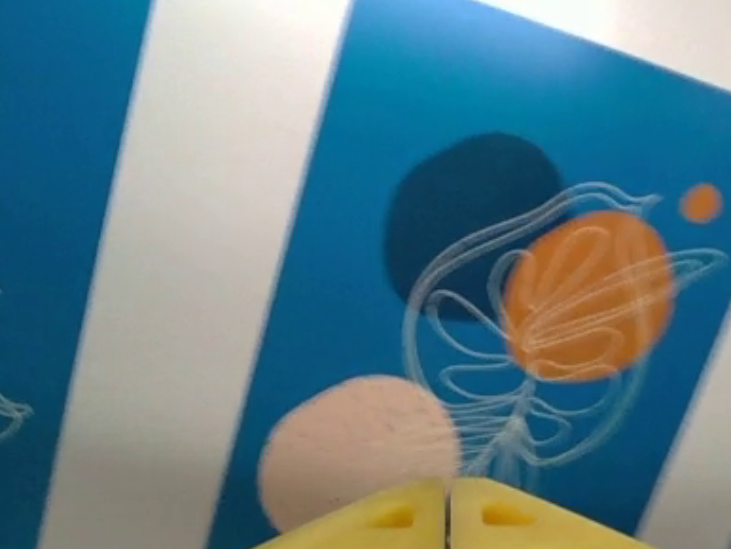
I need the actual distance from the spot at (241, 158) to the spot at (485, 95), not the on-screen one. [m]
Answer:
My estimate is 0.184 m.
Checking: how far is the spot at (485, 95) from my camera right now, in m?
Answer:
Somewhere near 0.546 m.
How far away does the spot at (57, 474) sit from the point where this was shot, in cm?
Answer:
58.7 cm or so.
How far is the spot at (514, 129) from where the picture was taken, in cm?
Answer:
It's 55.9 cm away.
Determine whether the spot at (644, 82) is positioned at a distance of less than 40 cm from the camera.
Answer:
no
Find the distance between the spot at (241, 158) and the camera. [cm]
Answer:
The camera is 52.9 cm from the spot at (241, 158).
